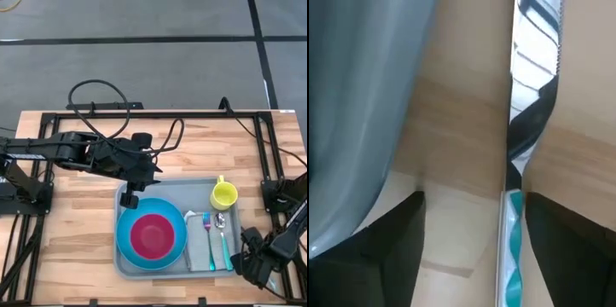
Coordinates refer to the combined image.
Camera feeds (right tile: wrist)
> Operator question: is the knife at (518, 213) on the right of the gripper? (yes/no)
Yes
